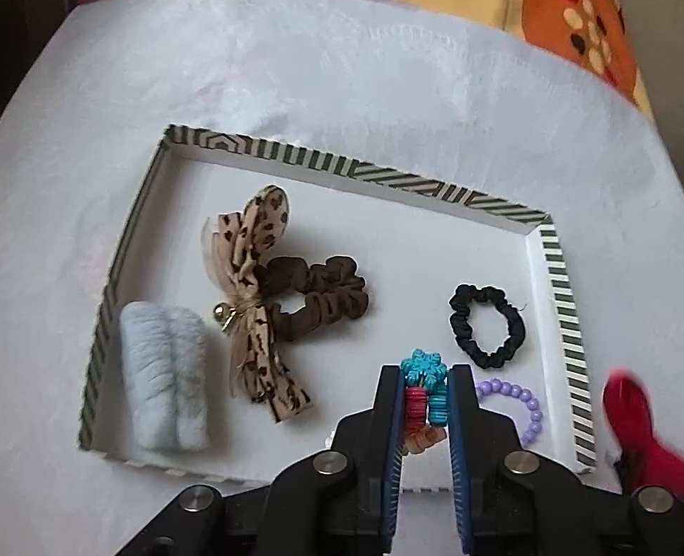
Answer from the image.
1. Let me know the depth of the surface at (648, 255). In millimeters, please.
approximately 422 millimeters
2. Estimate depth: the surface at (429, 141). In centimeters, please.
approximately 36.8 centimeters
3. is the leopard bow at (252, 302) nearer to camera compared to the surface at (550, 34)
yes
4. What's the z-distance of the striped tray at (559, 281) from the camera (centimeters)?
approximately 32.6 centimeters
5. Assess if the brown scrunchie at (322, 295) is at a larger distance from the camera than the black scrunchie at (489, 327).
no
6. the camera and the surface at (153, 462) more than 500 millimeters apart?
no
